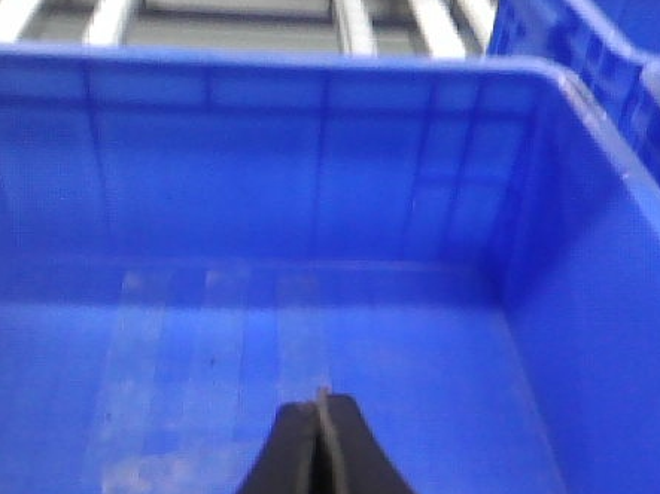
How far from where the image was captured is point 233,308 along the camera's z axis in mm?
470

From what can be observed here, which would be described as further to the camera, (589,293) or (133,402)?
(133,402)

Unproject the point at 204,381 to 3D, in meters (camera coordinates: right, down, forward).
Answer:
(-0.074, 0.079, 0.428)

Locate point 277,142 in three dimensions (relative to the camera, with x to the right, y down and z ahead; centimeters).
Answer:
(-3.2, -6.3, 44.0)

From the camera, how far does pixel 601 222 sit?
1.188 ft

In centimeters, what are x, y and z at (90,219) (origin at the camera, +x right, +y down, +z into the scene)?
(-15.5, -1.8, 47.0)

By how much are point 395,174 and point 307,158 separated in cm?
5.7

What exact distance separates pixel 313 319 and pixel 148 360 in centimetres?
10.6

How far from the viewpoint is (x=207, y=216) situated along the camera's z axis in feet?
1.555

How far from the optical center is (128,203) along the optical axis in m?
0.464

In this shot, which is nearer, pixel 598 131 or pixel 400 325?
pixel 598 131

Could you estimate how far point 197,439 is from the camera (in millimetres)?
400

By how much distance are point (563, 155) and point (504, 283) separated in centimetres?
10.9

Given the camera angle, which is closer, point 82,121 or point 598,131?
point 598,131

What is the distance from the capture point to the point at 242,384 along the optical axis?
1.404ft

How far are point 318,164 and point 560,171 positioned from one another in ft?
0.467

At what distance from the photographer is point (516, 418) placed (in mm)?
423

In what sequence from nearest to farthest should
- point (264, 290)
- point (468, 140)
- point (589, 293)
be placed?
point (589, 293), point (468, 140), point (264, 290)

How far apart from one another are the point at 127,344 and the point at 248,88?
0.171 meters

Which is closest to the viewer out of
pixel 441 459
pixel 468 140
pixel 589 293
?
pixel 589 293

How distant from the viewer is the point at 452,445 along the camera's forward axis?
1.338ft

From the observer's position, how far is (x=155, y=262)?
19.48 inches

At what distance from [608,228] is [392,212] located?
15.6 centimetres
